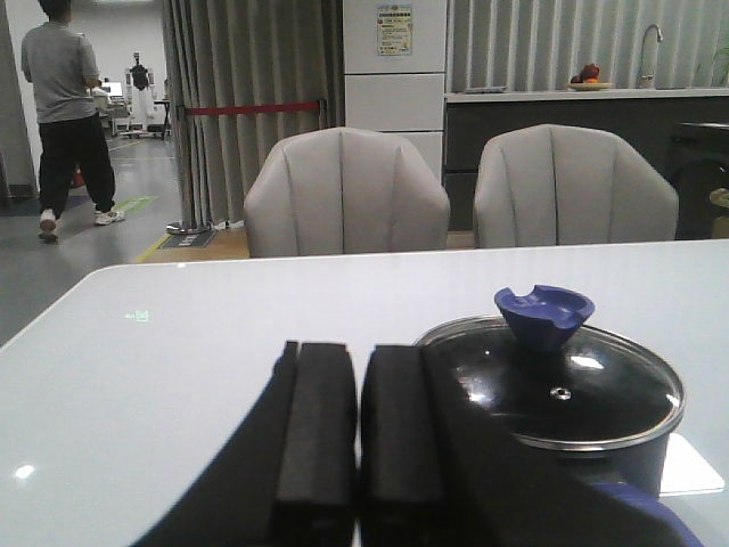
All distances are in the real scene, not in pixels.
Tell me how far it is between the spot at (709,282) and the spot at (338,259). Reply in plain English.

The distance separating the spot at (709,282) and the spot at (338,259) is roughly 53.6 cm.

Tell me how far it is between the spot at (518,152) and the spot at (427,476). Reply in plain English.

The distance separating the spot at (518,152) and the spot at (427,476) is roughly 137.1 cm.

Tell me how far it is between the spot at (617,318) and the spot at (119,394). Reply in plain English.

The distance separating the spot at (617,318) and the spot at (119,394) is roughly 55.1 cm.

Depth of the spot at (709,282) from the viewer? Reply in plain English.

By my estimate, the spot at (709,282) is 78.1 cm from the camera.

the depth at the spot at (427,476)? Reply in plain English.

The camera is separated from the spot at (427,476) by 7.8 cm.

Between the spot at (518,152) and the spot at (338,259), which is at greater depth? Reply in plain English.

Between the spot at (518,152) and the spot at (338,259), the one lying at greater depth is the spot at (518,152).

Along the viewing direction, how far away is the spot at (617,318)? Reply in plain English.

The spot at (617,318) appears at a camera distance of 66.9 cm.

Which one is closer up, the spot at (582,364) or the spot at (119,394)? Reply in plain English.

Of the spot at (582,364) and the spot at (119,394), the lower depth value goes to the spot at (582,364).

